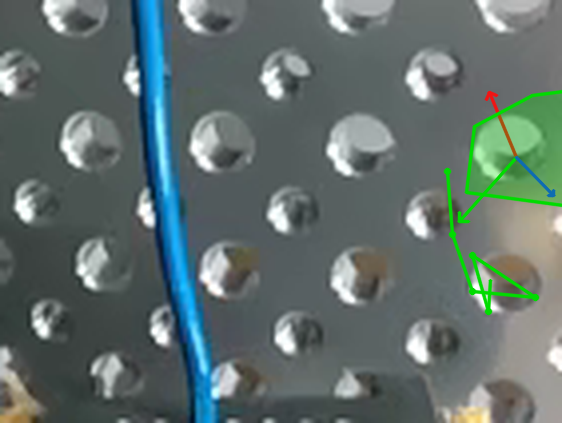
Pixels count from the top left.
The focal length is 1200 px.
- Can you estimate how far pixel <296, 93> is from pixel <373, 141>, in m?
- I'd say 0.012 meters.
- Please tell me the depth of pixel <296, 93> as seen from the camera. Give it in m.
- That's 0.168 meters.
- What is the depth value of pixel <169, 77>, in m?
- 0.170 meters.
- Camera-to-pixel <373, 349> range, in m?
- I'd say 0.180 meters.
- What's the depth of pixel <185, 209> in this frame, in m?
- I'd say 0.177 meters.
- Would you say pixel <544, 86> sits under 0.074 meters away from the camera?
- no
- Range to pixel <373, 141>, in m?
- Looks like 0.168 meters.
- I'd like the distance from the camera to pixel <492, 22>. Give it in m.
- Estimated at 0.159 meters.
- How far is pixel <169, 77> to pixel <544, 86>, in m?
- Looks like 0.051 meters.
